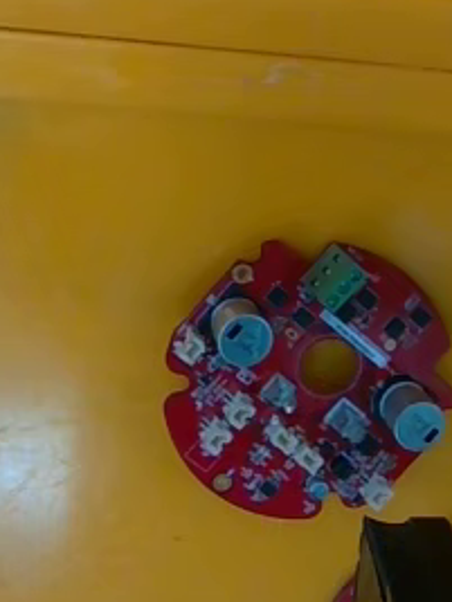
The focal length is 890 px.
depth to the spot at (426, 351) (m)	0.292
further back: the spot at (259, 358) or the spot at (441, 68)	spot at (259, 358)
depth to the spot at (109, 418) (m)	0.300
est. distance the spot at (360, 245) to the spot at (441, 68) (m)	0.096
